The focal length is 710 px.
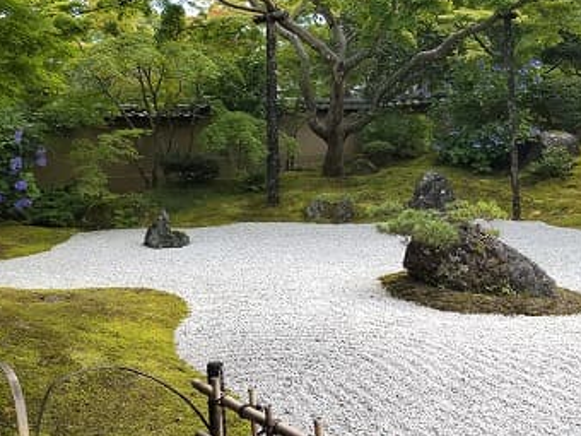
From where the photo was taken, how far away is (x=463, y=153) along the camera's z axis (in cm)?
1503

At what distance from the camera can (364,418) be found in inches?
168

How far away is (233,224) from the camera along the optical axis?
12.8 meters

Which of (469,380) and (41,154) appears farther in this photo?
(41,154)

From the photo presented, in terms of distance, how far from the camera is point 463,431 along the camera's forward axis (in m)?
4.02

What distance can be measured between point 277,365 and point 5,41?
2793mm

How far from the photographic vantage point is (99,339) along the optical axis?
17.1 ft

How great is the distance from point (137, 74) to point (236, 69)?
2.13 m

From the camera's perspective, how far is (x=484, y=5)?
1166 centimetres

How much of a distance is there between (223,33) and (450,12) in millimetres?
4636

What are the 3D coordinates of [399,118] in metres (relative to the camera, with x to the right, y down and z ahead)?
(2.54, -2.32, 16.64)

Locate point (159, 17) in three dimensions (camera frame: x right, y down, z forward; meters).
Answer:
(-2.57, -3.93, 13.89)

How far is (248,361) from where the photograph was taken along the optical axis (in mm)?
5230

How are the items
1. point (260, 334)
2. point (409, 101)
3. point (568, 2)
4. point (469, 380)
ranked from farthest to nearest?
point (409, 101)
point (568, 2)
point (260, 334)
point (469, 380)

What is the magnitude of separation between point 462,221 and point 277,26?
8.52m

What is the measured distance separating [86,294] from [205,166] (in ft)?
29.3

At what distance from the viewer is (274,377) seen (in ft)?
16.1

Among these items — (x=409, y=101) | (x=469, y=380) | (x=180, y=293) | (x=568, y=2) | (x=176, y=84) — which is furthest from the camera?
(x=409, y=101)

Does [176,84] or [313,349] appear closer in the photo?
[313,349]

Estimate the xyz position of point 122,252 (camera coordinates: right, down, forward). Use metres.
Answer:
(-2.41, 0.49, 10.28)

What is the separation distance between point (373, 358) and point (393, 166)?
11.7 meters

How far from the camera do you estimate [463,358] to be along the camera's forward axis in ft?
16.9
